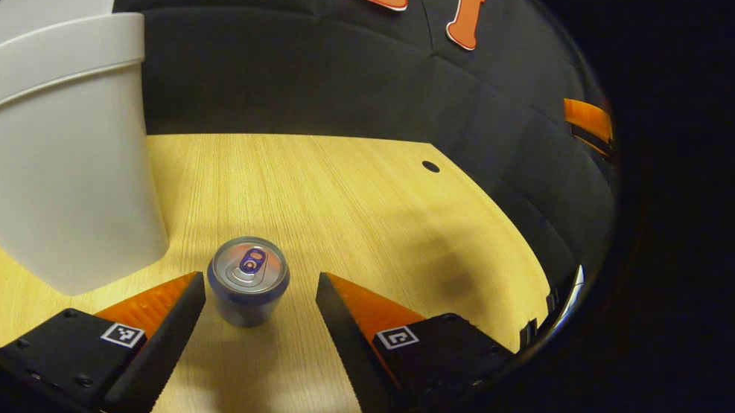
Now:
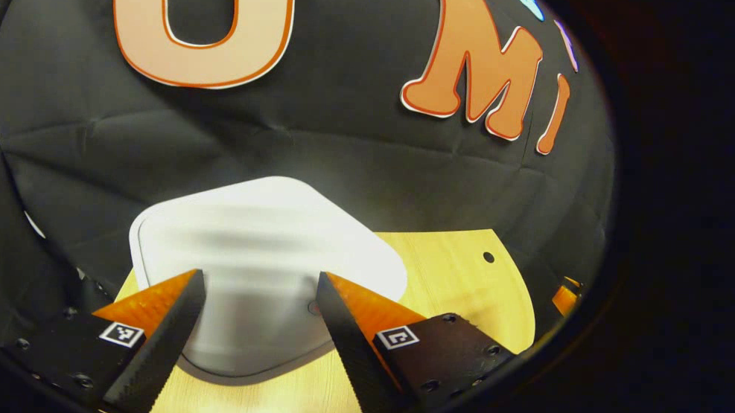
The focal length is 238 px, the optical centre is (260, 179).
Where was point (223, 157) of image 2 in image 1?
hidden
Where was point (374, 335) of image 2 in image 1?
on the gripper
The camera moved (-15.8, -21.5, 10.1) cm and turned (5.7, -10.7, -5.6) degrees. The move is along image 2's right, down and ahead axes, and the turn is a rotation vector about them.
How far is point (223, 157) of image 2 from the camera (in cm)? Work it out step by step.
Same point in image 1: hidden, so can't triangulate
Depth: about 30.9 cm
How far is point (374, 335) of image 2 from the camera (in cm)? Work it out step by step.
Same point in image 1: it moves with the camera, so can't triangulate
Depth: about 7.1 cm
